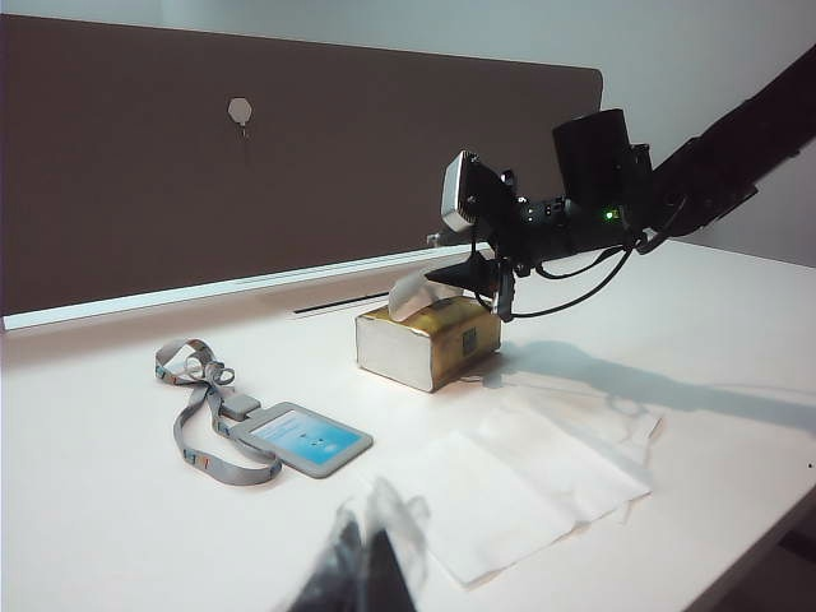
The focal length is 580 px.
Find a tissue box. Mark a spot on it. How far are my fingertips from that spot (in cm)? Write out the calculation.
Where the fingertips would meet: at (362, 539), depth ≈ 9.5 cm
Tissue box: at (426, 349), depth ≈ 54.8 cm
Forward = object depth - fingertip depth = 54.8 - 9.5 = 45.3 cm
Right of the fingertips ≈ 1.6 cm
Down from the fingertips ≈ 0.2 cm
Total distance = √(forward² + right² + down²) = √(45.3² + 1.6² + 0.2²) = 45.3 cm
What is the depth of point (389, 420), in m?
0.51
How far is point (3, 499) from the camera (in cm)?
39.6
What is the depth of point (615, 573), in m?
0.35
